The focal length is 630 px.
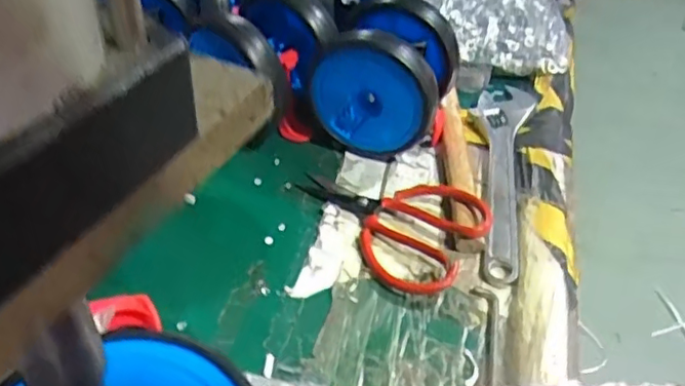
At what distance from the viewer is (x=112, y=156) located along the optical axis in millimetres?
131

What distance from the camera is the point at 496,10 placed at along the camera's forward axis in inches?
32.00

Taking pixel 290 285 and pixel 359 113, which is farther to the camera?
pixel 359 113

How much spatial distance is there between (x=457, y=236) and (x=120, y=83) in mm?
466

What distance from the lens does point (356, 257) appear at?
556 millimetres

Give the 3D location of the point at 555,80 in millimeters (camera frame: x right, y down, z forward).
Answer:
(260, -137, 764)

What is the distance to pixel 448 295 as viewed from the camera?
534mm

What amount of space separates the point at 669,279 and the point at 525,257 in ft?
3.543

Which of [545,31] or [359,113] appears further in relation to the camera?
[545,31]

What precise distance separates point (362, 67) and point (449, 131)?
13.6 cm

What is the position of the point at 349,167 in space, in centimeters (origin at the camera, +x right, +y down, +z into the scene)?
(0.7, -2.6, 65.3)

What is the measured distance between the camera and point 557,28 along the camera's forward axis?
0.814 m

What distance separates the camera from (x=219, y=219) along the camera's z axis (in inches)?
22.59

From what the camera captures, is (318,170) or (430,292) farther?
(318,170)

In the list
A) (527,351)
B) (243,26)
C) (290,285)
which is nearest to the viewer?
(527,351)

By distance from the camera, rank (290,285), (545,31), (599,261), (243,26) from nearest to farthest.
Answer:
(290,285) → (243,26) → (545,31) → (599,261)

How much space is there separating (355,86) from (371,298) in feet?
0.702

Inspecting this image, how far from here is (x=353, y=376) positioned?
0.473 metres

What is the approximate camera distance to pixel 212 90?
0.175 m

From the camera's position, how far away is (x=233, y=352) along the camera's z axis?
48.3cm

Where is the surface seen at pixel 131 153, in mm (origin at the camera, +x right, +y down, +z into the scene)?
(-46, -9, 136)

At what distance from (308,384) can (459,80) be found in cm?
44.3

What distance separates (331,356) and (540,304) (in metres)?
0.173
